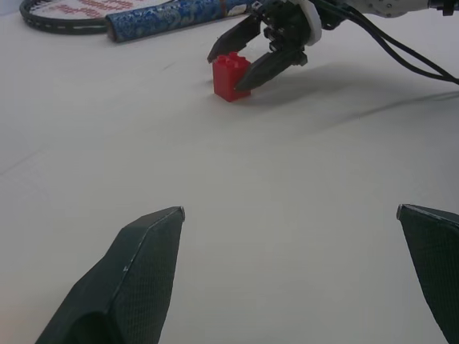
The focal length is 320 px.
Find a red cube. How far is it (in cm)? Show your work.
Position in the image: (230, 67)
Endpoints: (231, 53), (231, 101)
Size in pixels = 101 - 53 = 48 px
Physical size ≈ 5.0 cm
Distance from the camera = focal length * physical size / size in pixels = 320 * 5.0 / 48 = 33.3 cm
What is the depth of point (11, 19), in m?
0.518
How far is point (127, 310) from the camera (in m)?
0.061
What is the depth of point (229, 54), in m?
0.330
